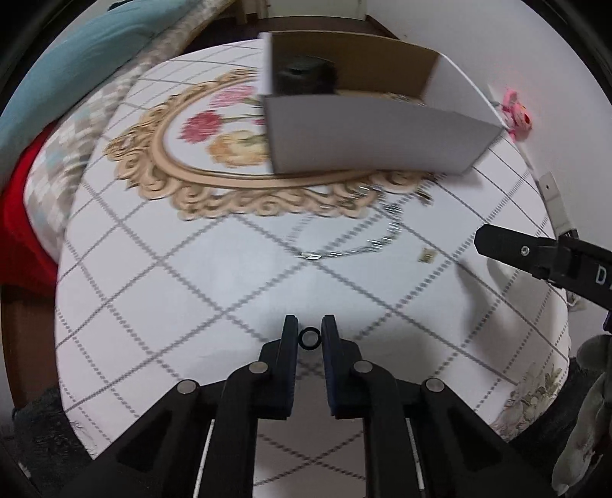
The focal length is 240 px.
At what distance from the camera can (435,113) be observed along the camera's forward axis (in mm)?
106

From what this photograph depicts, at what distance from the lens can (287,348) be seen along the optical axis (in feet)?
0.281

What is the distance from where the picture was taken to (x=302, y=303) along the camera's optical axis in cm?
14.0

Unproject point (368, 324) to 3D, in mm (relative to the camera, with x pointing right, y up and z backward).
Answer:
(38, -39, -138)

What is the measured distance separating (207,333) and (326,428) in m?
0.096

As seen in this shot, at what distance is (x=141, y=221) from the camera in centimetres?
15.0

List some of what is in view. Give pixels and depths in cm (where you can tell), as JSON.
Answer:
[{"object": "white checked tablecloth", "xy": [153, 291], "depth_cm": 13.7}, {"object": "silver chain necklace", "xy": [344, 241]}, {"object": "open cardboard box", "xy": [367, 138], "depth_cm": 13.2}, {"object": "small black ring", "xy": [309, 338]}]

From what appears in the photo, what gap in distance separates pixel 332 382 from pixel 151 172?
0.686ft

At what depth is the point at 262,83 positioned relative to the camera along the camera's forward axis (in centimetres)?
9.9

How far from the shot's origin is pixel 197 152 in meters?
0.169

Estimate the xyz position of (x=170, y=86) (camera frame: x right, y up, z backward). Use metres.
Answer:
(-0.177, 0.225, -0.202)

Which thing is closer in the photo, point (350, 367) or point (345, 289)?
point (350, 367)

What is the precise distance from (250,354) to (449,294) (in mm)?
140

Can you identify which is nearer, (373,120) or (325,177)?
(373,120)

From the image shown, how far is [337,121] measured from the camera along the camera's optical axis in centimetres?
11.7

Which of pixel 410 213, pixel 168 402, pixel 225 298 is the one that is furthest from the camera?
pixel 410 213

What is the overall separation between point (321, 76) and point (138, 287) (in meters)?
0.216

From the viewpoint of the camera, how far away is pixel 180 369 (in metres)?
0.124
